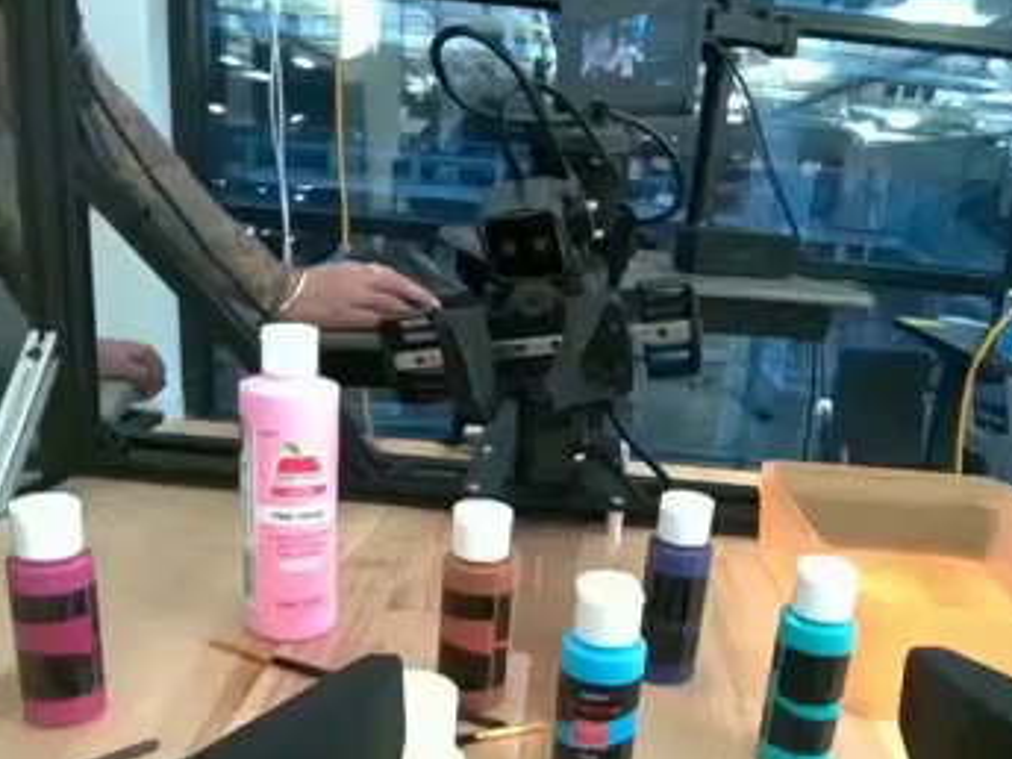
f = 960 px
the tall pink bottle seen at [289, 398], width 4.6 cm.
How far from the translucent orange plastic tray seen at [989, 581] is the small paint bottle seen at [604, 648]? 43.3 cm.
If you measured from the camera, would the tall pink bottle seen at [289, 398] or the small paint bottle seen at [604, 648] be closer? The small paint bottle.
